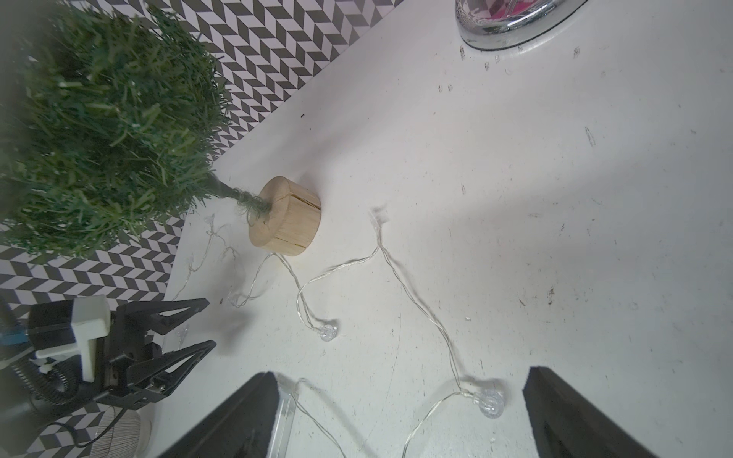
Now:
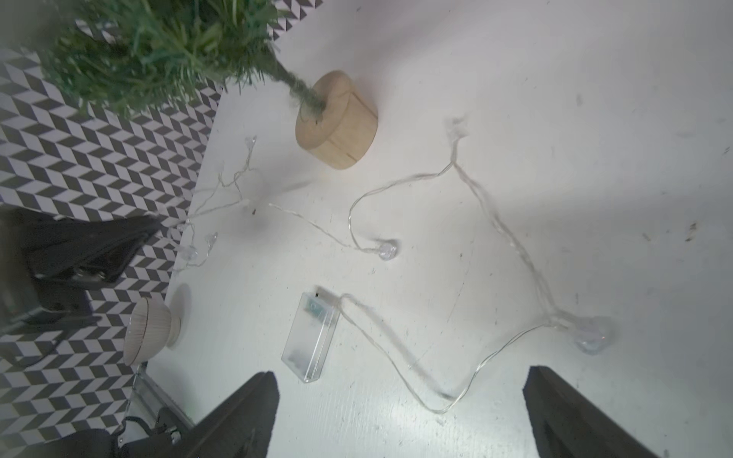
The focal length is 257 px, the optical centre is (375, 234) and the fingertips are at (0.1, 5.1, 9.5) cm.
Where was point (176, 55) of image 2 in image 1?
[115, 219]
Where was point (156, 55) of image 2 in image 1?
[96, 223]
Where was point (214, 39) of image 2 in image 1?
[147, 202]
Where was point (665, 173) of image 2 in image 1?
[527, 247]
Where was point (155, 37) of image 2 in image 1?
[94, 215]
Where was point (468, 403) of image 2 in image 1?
out of view
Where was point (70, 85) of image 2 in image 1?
[29, 245]
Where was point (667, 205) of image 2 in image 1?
[532, 274]
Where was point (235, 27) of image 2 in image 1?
[167, 186]
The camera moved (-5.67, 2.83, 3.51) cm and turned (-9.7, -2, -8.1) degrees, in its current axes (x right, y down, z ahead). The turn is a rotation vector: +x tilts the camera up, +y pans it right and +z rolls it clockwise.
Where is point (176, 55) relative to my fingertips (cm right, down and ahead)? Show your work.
Match in image 1: (115, 219)
Lens distortion: small, but non-square pixels can throw off triangulation
Estimated depth ≈ 16.2 cm
Right of the camera ≈ -12.6 cm
Down from the camera ≈ -10.6 cm
Offset = (right, down, depth) - fingertips = (-12.6, -10.6, 16.2) - (0.1, 5.1, 9.5) = (-12.7, -15.7, 6.7) cm
Between the fingers? no
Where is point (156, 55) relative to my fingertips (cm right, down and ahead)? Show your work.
Match in image 1: (96, 223)
Lens distortion: small, but non-square pixels can throw off triangulation
Estimated depth ≈ 16.4 cm
Right of the camera ≈ -14.0 cm
Down from the camera ≈ -10.7 cm
Offset = (right, down, depth) - fingertips = (-14.0, -10.7, 16.4) - (0.1, 5.1, 9.5) = (-14.1, -15.8, 6.9) cm
Between the fingers? no
